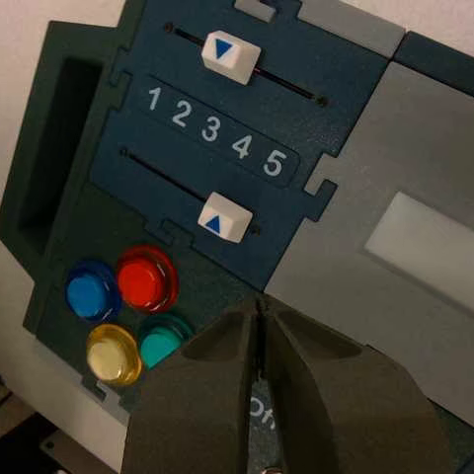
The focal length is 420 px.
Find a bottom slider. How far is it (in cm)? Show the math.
Location: (224, 219)
Opposite edges: (203, 206), (246, 230)
Apparent size = sqrt((246 - 203)**2 + (230 - 206)**2) = 49 px
Physical size ~ 2.0 cm
Distance from the camera = focal length * physical size / apparent size = 420 * 2.0 / 49 = 17.1 cm
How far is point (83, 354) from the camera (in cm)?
22.3
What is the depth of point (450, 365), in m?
0.154
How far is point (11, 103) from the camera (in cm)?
32.6
